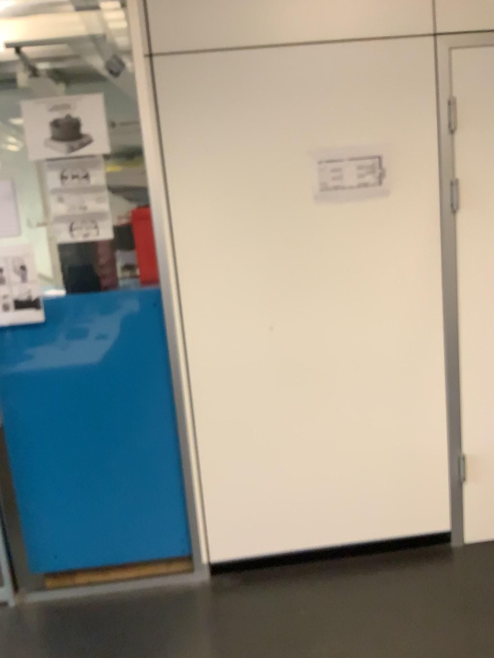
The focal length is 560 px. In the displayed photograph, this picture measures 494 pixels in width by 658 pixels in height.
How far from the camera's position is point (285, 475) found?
234 centimetres

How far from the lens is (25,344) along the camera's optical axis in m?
2.21

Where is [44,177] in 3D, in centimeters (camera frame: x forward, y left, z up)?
(208, 76, 56)

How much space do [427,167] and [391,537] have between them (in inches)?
61.6

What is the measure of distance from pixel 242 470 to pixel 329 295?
81cm

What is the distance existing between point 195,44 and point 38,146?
26.8 inches

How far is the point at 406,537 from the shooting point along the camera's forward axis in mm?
2441

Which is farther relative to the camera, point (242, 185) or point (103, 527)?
point (103, 527)

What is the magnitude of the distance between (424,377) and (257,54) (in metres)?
1.42

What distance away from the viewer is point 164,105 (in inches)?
81.0

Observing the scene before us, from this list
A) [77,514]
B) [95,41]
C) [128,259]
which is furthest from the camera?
[95,41]

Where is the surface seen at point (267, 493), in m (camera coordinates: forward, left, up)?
(2.35, -0.08, -0.70)

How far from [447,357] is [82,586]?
1812 millimetres

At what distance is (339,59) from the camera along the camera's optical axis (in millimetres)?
2080

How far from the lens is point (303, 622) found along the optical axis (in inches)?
80.7

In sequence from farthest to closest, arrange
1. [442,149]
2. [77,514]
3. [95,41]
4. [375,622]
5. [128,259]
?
[95,41] > [128,259] > [77,514] > [442,149] > [375,622]

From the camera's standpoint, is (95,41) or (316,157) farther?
(95,41)

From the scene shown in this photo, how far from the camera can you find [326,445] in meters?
2.33

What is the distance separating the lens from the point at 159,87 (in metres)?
2.04

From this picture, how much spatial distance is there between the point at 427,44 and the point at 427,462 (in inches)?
65.6

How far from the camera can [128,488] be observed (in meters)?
2.33

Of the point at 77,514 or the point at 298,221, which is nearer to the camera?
the point at 298,221

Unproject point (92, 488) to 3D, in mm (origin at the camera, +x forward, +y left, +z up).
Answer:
(2318, 644, -670)
